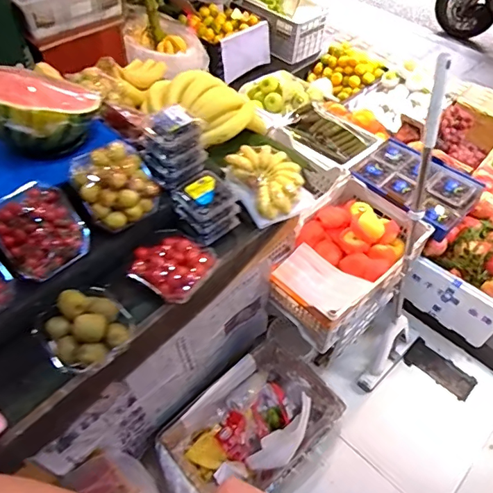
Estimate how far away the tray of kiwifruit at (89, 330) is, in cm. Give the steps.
Opposite edges: (117, 300), (52, 365)
Physical span ≈ 15.9 cm
Span in pixels = √((117 − 52)² + (365 − 300)²) = 92 px
Focal length ≈ 460 px
Distance = focal length × physical span / span in pixels = 460 × 15.9 / 92 = 79.5 cm
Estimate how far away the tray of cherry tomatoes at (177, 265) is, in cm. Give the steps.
Opposite edges: (137, 247), (197, 286)
Physical span ≈ 13.6 cm
Span in pixels = √((197 − 137)² + (286 − 247)²) = 72 px
Distance = focal length × physical span / span in pixels = 460 × 13.6 / 72 = 86.9 cm
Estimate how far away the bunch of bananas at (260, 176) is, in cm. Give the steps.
Opposite edges: (240, 146), (290, 212)
Physical span ≈ 18.6 cm
Span in pixels = √((290 − 240)² + (212 − 146)²) = 83 px
Distance = focal length × physical span / span in pixels = 460 × 18.6 / 83 = 103.1 cm
